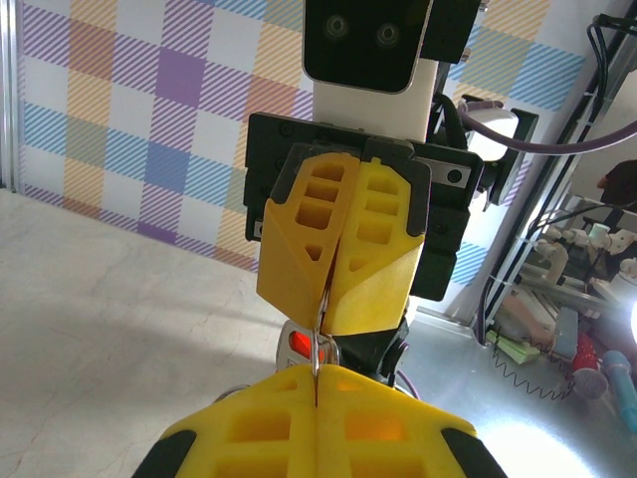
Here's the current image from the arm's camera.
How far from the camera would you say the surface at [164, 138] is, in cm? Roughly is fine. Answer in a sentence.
Seen from the camera, the surface at [164, 138] lies at a depth of 77cm.
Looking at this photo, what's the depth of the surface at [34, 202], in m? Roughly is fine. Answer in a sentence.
The surface at [34, 202] lies at roughly 0.75m from the camera.
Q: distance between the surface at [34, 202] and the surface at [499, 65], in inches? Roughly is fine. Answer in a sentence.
Taking depth into account, the surface at [34, 202] and the surface at [499, 65] are 35in apart.
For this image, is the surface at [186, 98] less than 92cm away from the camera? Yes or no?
yes
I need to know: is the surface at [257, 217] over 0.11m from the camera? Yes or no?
yes
